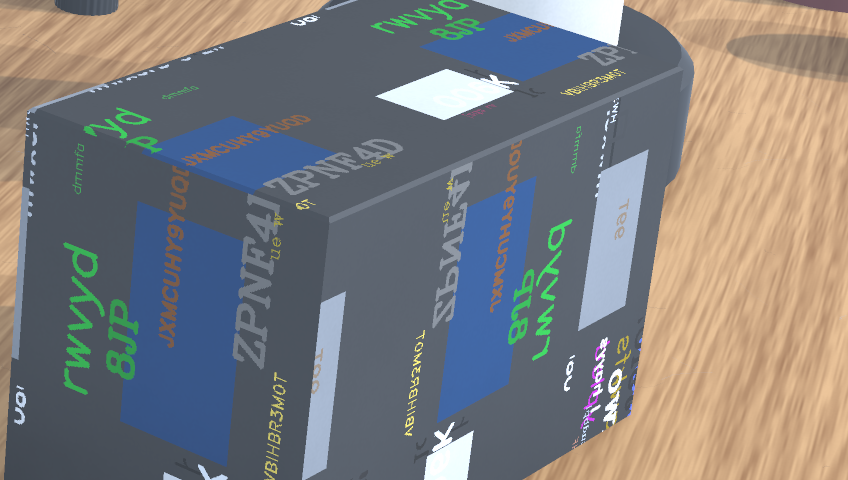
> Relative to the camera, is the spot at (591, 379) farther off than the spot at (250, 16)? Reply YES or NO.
NO
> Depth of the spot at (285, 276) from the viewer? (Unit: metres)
0.537
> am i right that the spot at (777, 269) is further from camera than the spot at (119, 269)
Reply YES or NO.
YES
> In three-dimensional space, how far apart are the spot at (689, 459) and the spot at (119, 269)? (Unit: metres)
0.149
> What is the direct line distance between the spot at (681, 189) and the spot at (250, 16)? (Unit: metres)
0.162
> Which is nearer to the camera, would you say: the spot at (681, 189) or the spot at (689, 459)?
spot at (689, 459)
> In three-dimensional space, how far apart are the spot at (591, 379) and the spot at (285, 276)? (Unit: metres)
0.120
